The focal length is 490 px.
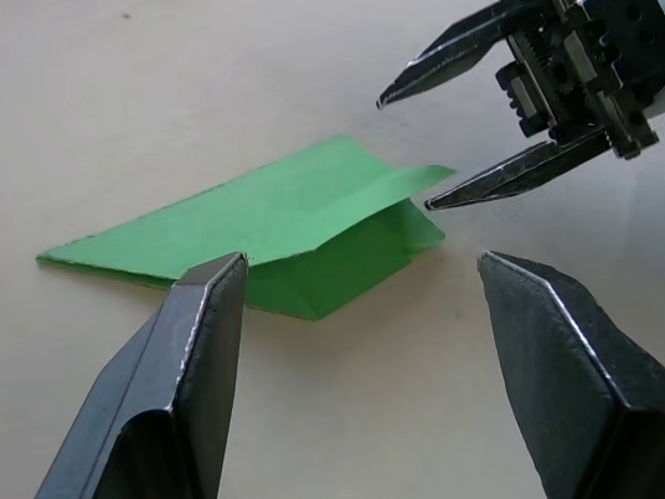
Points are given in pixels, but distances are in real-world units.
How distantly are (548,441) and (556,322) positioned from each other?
0.018 m

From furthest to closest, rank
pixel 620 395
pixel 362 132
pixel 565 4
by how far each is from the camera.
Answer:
pixel 362 132 > pixel 565 4 > pixel 620 395

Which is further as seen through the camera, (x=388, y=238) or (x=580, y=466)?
(x=388, y=238)

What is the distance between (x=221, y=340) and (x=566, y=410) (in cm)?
5.1

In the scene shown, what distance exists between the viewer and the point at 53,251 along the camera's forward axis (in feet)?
0.576

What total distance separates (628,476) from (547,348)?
19 millimetres

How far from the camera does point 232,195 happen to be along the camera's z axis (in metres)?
0.209

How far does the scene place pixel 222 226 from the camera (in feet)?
0.651

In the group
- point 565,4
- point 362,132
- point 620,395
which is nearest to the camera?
point 620,395

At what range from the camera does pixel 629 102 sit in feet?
0.572

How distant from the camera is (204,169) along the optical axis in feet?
0.696

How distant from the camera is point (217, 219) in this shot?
0.200 meters

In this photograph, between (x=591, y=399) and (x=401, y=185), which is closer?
(x=591, y=399)

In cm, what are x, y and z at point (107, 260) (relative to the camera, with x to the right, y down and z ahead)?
(-8.3, 0.4, 17.9)

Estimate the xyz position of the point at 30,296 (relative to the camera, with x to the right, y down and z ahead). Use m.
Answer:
(-0.104, 0.016, 0.165)

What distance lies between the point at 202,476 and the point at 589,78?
7.13 inches

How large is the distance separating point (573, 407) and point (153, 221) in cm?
16.7

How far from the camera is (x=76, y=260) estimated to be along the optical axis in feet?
0.578

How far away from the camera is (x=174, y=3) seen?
256mm

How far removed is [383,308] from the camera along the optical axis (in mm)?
191

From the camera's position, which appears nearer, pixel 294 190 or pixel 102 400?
pixel 102 400

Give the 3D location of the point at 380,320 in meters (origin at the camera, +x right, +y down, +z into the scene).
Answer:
(0.018, 0.027, 0.188)

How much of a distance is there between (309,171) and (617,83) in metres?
0.126
